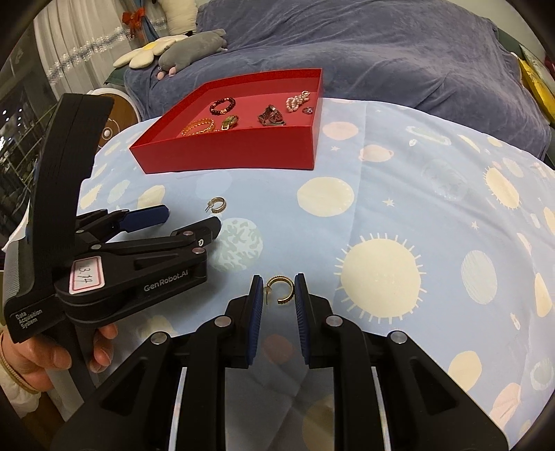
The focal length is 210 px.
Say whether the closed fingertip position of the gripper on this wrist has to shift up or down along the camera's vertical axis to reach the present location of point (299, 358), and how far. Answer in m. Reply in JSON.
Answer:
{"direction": "down", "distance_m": 0.045}

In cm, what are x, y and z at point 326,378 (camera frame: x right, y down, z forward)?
(2.9, 9.2, 10.2)

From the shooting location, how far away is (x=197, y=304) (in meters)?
0.143

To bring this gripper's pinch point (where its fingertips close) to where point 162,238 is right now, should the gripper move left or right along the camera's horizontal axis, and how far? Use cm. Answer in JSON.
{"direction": "left", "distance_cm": 7.2}

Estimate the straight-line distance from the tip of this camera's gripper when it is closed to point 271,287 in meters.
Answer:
0.017

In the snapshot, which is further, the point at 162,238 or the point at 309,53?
the point at 309,53

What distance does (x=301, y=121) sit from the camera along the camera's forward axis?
270mm

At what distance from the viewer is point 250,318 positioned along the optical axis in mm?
81

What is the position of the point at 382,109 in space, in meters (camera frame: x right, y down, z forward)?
(0.159, -0.176, 0.262)

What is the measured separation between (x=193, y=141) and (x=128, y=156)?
0.235 meters

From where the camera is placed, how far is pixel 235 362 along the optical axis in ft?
0.205

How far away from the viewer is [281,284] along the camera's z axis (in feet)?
0.474

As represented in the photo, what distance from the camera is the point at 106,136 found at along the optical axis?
0.758m

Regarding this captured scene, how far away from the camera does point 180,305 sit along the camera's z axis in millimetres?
144

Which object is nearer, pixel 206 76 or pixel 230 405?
pixel 230 405

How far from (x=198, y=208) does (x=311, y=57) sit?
0.740 metres

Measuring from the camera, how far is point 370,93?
585mm

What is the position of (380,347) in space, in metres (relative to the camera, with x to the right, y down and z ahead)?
(0.038, 0.045, 0.063)

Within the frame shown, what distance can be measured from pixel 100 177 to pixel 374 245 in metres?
0.472

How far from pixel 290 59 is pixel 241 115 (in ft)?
1.793

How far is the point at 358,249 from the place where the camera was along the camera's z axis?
0.149m

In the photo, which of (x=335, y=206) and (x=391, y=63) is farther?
(x=391, y=63)

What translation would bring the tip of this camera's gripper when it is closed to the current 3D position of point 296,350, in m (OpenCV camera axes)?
(0.010, 0.041, -0.014)

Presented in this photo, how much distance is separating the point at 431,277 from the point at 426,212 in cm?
6.2

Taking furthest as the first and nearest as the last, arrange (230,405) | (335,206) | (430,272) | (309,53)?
(309,53), (335,206), (430,272), (230,405)

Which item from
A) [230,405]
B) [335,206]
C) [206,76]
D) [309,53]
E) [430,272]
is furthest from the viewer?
[206,76]

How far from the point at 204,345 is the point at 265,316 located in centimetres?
7.6
